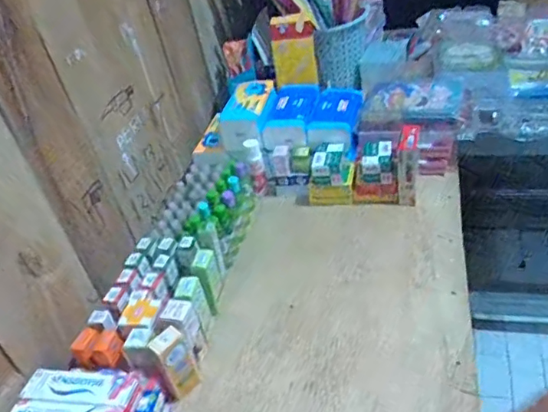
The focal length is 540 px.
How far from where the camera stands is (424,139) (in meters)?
1.169

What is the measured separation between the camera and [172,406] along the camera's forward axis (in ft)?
2.674

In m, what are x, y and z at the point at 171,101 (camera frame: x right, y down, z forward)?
(-0.244, -0.248, 1.288)

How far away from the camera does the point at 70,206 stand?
95.5cm

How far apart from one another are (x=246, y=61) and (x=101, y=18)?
18.92 inches

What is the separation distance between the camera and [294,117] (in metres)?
1.178

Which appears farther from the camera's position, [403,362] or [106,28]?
[106,28]

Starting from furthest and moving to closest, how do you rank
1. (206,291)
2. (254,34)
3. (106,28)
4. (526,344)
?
1. (526,344)
2. (254,34)
3. (106,28)
4. (206,291)

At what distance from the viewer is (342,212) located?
45.01 inches

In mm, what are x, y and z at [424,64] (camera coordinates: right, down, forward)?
(405, -383, 1421)

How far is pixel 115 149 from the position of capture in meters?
1.073

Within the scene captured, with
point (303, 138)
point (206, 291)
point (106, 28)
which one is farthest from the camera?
point (303, 138)

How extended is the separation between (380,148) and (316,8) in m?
0.620

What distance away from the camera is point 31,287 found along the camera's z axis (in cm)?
85.5

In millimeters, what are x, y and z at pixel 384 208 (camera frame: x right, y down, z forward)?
(228, 5, 1104)

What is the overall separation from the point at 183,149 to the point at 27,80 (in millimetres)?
504

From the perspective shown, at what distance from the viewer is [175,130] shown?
1.305m

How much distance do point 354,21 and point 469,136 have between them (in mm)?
470

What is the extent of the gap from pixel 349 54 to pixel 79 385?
107.2 centimetres

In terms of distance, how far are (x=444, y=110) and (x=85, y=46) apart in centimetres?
75.3

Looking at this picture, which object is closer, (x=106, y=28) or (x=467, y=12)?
(x=106, y=28)

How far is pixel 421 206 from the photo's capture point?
109.6 centimetres

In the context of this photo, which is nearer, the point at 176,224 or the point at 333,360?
the point at 333,360
